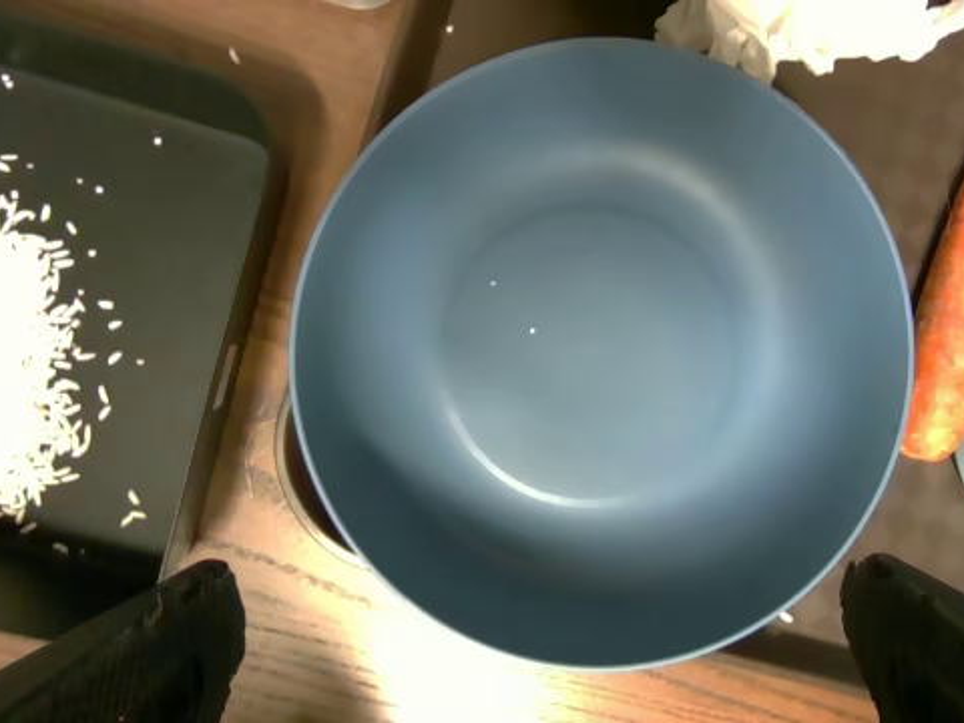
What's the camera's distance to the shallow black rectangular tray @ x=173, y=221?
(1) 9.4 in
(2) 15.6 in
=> (1)
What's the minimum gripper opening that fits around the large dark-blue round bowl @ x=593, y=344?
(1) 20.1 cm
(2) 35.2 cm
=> (1)
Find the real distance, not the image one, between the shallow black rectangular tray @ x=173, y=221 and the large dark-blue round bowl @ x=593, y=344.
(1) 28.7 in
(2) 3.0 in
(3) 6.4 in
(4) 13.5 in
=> (3)
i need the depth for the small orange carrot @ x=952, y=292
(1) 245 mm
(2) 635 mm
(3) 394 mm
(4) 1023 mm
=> (1)
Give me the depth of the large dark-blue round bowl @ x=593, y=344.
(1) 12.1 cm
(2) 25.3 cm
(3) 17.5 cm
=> (2)
